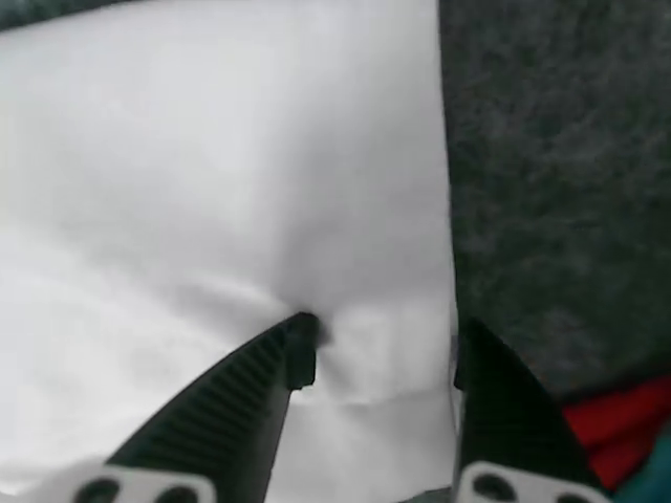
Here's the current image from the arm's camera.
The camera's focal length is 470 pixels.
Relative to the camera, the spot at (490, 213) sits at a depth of ten centimetres.
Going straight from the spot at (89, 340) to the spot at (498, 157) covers eleven centimetres.
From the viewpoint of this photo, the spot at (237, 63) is nine centimetres away.
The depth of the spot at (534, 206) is ten centimetres.
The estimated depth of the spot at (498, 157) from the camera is ten centimetres.
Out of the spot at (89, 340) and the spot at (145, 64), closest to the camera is the spot at (145, 64).
